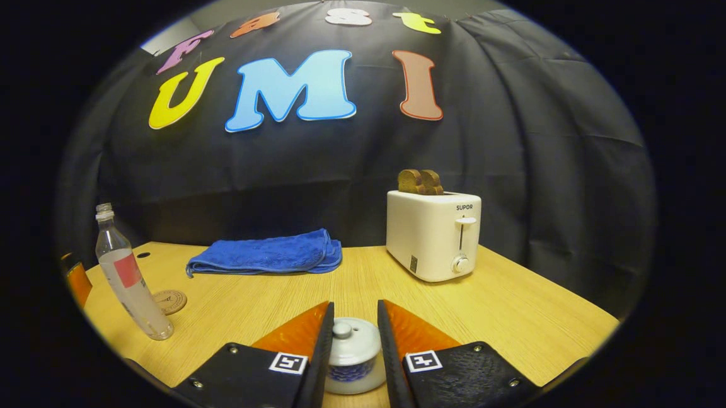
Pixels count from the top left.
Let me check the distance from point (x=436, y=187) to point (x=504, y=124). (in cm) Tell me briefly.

The distance is about 42.5cm.

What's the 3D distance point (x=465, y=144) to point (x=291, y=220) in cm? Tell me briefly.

About 58.2cm, straight-line.

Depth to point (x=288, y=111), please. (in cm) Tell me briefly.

It's about 44.5cm away.

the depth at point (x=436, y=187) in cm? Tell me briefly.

About 36.9cm from the camera.

